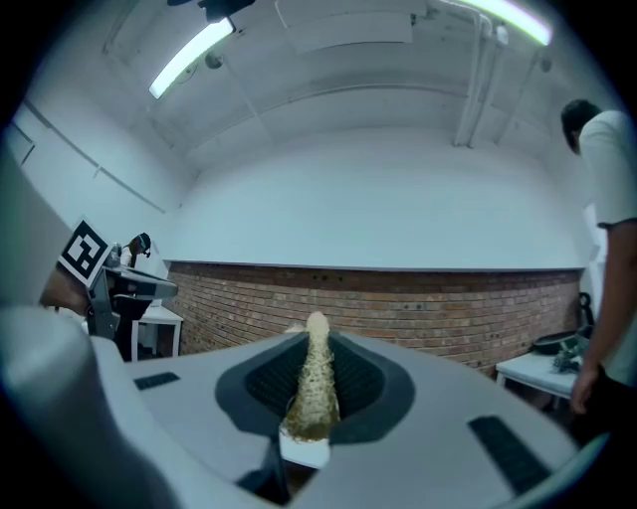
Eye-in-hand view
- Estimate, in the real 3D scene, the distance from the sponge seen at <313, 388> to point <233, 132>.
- Approximately 2.497 metres
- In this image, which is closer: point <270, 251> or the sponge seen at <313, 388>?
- The sponge seen at <313, 388>
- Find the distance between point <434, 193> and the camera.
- Approximately 0.933 metres
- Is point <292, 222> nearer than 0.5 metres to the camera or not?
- Nope
